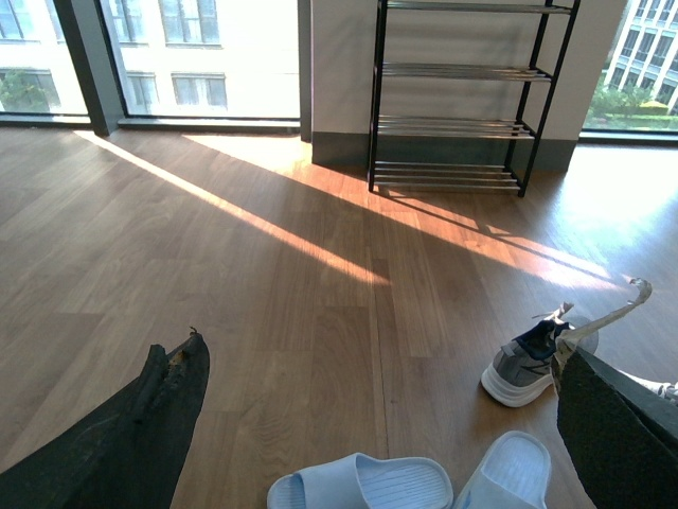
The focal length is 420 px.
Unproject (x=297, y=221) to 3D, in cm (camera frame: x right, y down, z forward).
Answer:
(-11.0, -10.3, 113.1)

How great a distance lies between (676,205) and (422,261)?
0.847 meters

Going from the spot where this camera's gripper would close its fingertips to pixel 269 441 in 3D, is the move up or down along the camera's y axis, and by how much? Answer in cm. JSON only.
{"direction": "down", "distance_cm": 23.9}

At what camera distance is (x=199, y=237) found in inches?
42.00

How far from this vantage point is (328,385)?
2.255 ft

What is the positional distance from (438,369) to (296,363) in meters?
0.242

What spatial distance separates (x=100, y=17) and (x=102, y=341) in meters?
1.424

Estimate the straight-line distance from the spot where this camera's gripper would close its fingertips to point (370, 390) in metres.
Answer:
0.610

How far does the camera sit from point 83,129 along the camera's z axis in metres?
1.825

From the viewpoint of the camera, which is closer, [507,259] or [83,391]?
[83,391]

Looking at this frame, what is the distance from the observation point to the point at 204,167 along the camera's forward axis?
146.2 centimetres

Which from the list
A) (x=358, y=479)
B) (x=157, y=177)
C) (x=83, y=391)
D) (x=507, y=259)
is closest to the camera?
(x=358, y=479)

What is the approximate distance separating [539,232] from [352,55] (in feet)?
2.438

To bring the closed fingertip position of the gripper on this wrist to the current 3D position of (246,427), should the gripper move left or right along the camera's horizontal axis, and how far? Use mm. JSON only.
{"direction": "left", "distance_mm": 145}

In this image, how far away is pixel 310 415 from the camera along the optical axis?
25.23 inches

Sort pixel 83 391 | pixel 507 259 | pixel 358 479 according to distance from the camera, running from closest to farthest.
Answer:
pixel 358 479 → pixel 83 391 → pixel 507 259

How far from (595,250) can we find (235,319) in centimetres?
85.5

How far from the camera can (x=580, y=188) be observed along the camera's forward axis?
1.316 metres

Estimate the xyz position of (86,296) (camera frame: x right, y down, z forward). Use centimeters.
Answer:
(-52.4, 7.6, 87.1)

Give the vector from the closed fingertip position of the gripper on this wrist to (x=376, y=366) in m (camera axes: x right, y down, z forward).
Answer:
(0.056, 0.160, 0.618)

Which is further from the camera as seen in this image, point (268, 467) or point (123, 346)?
point (123, 346)

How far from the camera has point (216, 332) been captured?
782 millimetres

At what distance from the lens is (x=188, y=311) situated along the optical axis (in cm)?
83.0

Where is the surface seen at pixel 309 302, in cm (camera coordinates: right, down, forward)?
(-5.8, 8.6, 85.5)

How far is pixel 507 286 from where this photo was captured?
89.6cm

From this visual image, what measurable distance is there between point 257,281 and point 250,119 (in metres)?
1.067
